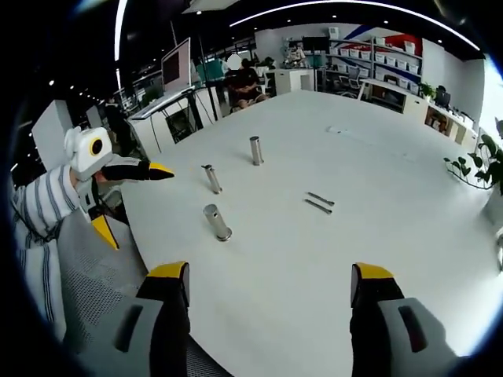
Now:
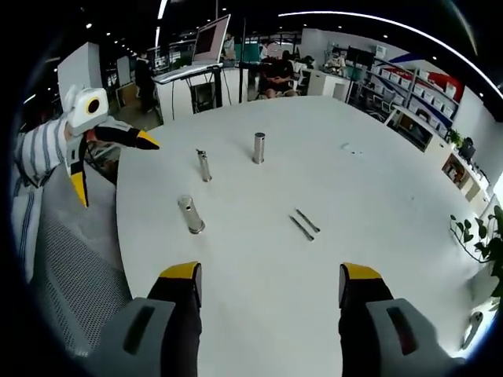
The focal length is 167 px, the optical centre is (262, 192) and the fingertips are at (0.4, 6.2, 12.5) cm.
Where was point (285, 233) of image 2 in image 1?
[306, 215]
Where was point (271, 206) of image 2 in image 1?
[285, 196]
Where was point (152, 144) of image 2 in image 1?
[165, 173]
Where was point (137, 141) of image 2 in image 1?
[150, 173]
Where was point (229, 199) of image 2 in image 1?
[244, 201]
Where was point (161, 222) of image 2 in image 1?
[188, 241]
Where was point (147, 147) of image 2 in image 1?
[160, 177]
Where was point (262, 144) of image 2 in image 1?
[259, 146]
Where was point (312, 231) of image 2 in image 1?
[328, 206]
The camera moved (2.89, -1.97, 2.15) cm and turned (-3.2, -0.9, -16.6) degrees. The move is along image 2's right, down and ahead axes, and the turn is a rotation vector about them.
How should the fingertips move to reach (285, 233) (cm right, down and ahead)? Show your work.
Same point in image 1: (306, 215)
Lens distortion: small
With the camera's turn undone = (306, 215) rotated by (3.2, 0.9, 16.6) degrees = (301, 218)
Parallax in x = 301 - 285 = 16 px
Pixels from centre = 301 - 262 = 39 px
Depth = (focal length * move right - pixels from centre * move ahead) / parallax = (167 * 2.89 - 39 * 2.15) / 16 = (482.63 - 83.85) / 16 = 398.78 / 16 = 24.9 cm
Right of the camera ≈ 3.6 cm
Down from the camera ≈ 6.4 cm
From the fingertips = (right, down, depth) - fingertips = (3.6, 6.4, 24.9) - (0.4, 6.2, 12.5) = (3.2, 0.2, 12.4) cm
Between the fingers? no
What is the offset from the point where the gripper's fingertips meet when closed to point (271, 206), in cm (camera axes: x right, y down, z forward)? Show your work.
Same point in image 1: (285, 196)
Lens distortion: small
With the camera's turn undone = (285, 196) rotated by (3.2, 0.9, 16.6) degrees = (287, 194)
Parallax in x = 287 - 271 = 16 px
Pixels from centre = 287 - 262 = 25 px
Depth = (focal length * move right - pixels from centre * move ahead) / parallax = (167 * 2.89 - 25 * 2.15) / 16 = (482.63 - 53.75) / 16 = 428.88 / 16 = 26.8 cm
Right of the camera ≈ 1.5 cm
Down from the camera ≈ 2.4 cm
From the fingertips = (right, down, depth) - fingertips = (1.5, 2.4, 26.8) - (0.4, 6.2, 12.5) = (1.1, -3.8, 14.3) cm
Between the fingers? no
